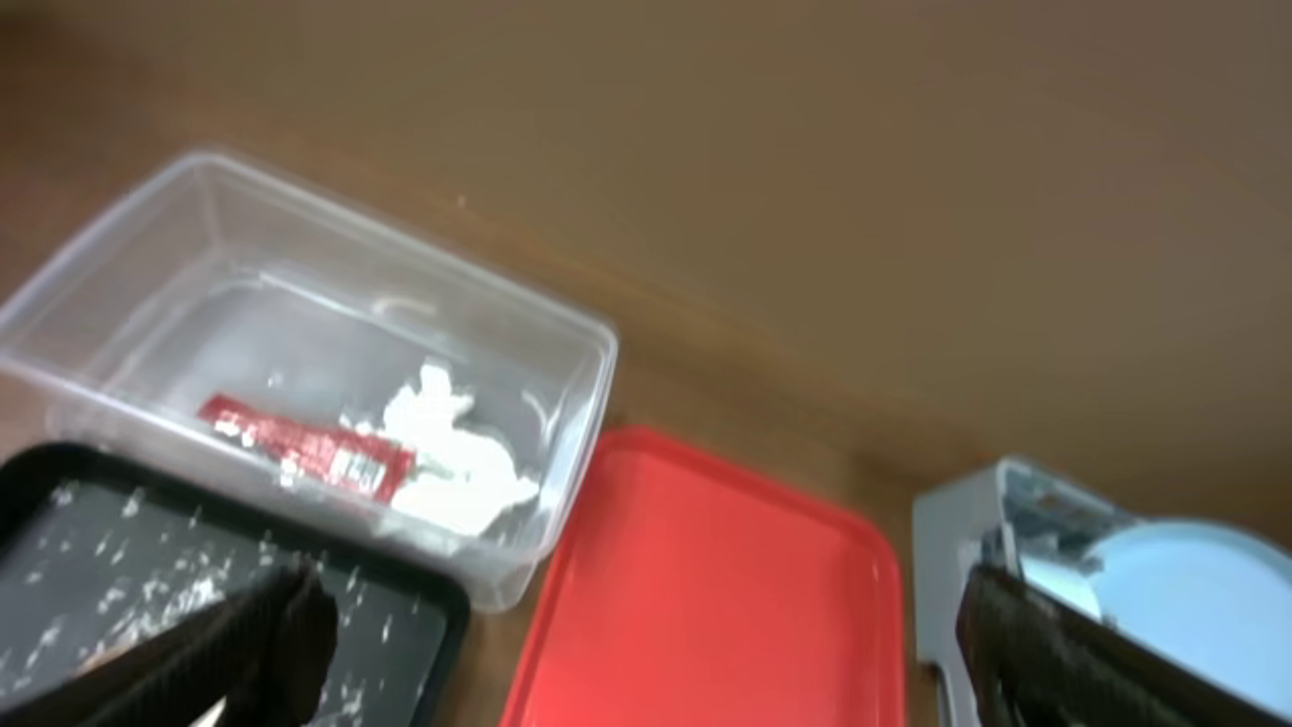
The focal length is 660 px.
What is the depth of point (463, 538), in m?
0.371
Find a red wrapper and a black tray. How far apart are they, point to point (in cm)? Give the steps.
Red wrapper: at (360, 463), depth ≈ 42.9 cm
Black tray: at (128, 546), depth ≈ 38.6 cm
Offset in the image plane ≈ 12.8 cm
Depth offset = 42.9 - 38.6 = 4.3 cm
Straight-line distance = √(offset in the image plane² + depth offset²) = √(12.8² + 4.3²) = 13.5 cm
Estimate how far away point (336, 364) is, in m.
0.492
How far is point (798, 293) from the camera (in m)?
0.637
